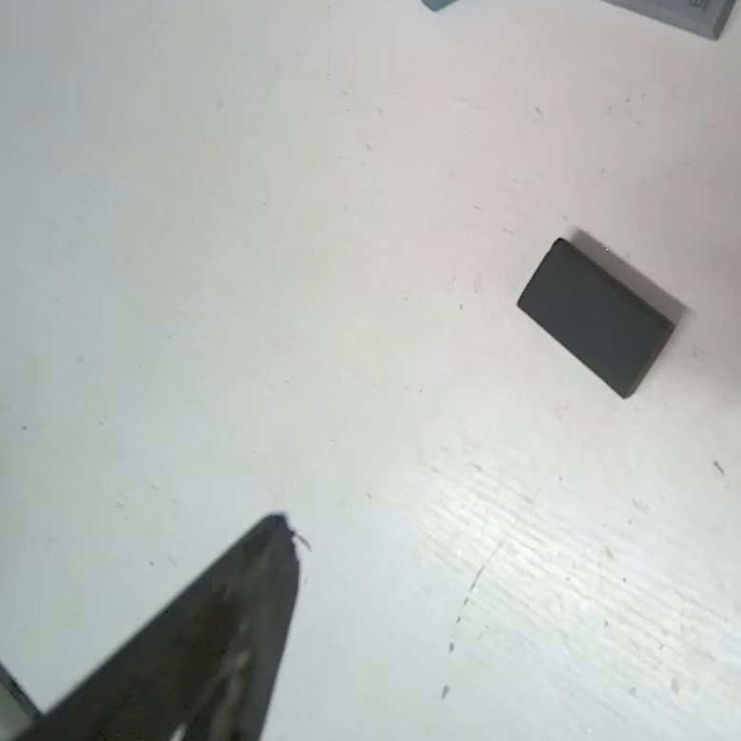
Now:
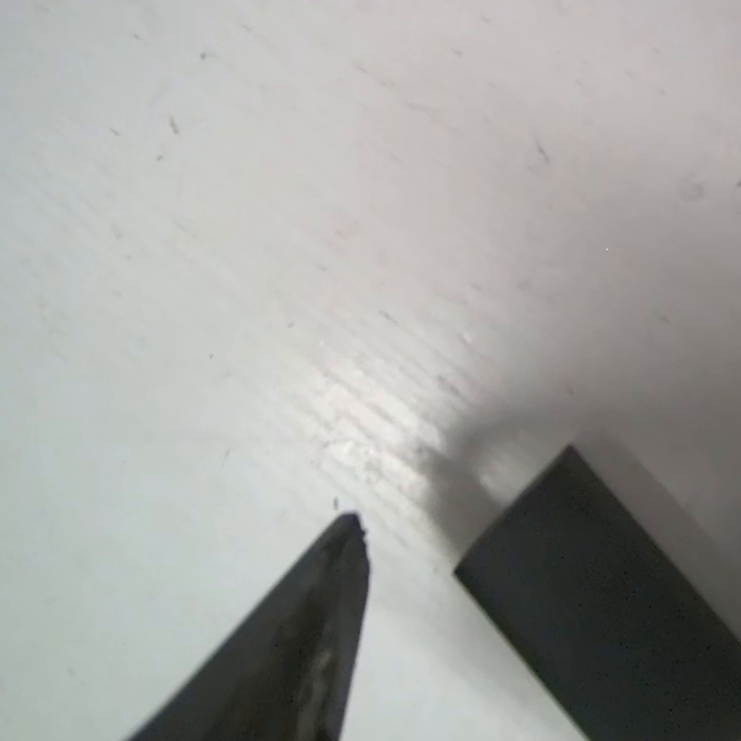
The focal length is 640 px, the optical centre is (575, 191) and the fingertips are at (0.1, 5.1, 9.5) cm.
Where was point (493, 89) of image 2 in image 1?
[514, 88]
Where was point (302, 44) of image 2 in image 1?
[426, 92]
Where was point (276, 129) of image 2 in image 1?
[417, 135]
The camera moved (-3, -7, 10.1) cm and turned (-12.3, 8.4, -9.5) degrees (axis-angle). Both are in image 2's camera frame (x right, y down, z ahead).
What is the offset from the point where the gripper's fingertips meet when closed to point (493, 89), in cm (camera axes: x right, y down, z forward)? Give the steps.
Match in image 1: (514, 88)
Lens distortion: small
Without the rotation = (514, 88) rotated by (12.3, -8.4, 9.5) degrees = (442, -82)
Disparity in y = -82 - 89 = -171 px
Pixels from centre = -82 - 191 = -273 px
Depth = (focal length * move down - pixels from centre * move ahead) / disparity = (640 * (-7) - (-273) * 10.1) / (-171) = (-4480 - (-2757.3)) / (-171) = -1722.7 / (-171) = 10.1 cm
Right of the camera = (x - centre x) * depth / focal length = (493 - 575) * 10.1 / 640 = -1.3 cm
Down from the camera = (y - centre y) * depth / focal length = (89 - 191) * 10.1 / 640 = -1.6 cm
From the fingertips = (right, down, depth) - fingertips = (-1.3, -1.6, 10.1) - (0.1, 5.1, 9.5) = (-1.4, -6.7, 0.6) cm
Between the fingers? no
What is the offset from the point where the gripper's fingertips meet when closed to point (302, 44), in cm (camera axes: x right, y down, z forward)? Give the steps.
Match in image 1: (426, 92)
Lens distortion: small
Without the rotation = (426, 92) rotated by (12.3, -8.4, 9.5) degrees = (343, -99)
Disparity in y = -99 - 44 = -143 px
Pixels from centre = -99 - 191 = -290 px
Depth = (focal length * move down - pixels from centre * move ahead) / disparity = (640 * (-7) - (-290) * 10.1) / (-143) = (-4480 - (-2929)) / (-143) = -1551 / (-143) = 10.8 cm
Right of the camera ~ -4.6 cm
Down from the camera ~ -2.3 cm
From the fingertips = (right, down, depth) - fingertips = (-4.6, -2.3, 10.8) - (0.1, 5.1, 9.5) = (-4.7, -7.4, 1.3) cm
Between the fingers? no
